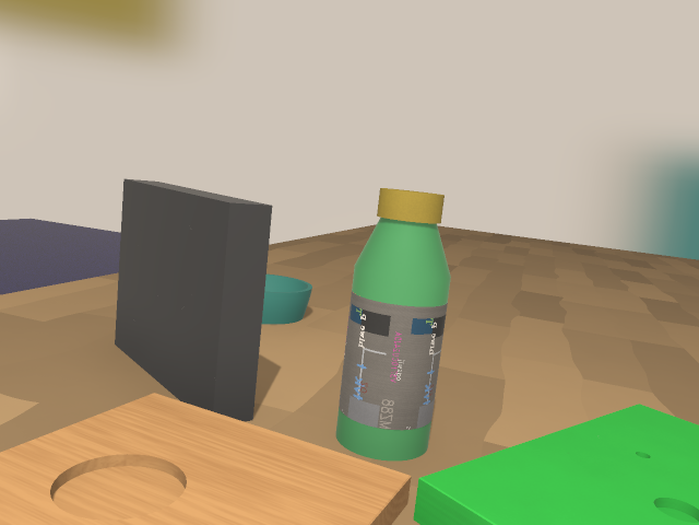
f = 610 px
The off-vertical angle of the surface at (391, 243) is 22°.
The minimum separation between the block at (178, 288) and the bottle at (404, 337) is 4.2 centimeters.
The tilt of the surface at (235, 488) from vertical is 90°.
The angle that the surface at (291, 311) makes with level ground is 78°.
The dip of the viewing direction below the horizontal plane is 8°.
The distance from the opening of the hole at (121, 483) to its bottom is 0.5 centimeters.
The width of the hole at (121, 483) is 4.4 centimeters.
